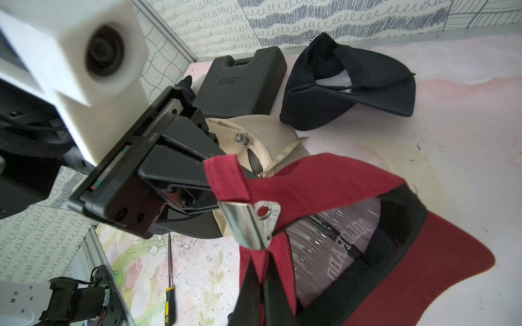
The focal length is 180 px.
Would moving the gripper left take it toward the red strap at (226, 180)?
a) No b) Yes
b
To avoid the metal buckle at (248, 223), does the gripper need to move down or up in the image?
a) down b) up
a
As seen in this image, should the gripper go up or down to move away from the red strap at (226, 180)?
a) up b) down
b
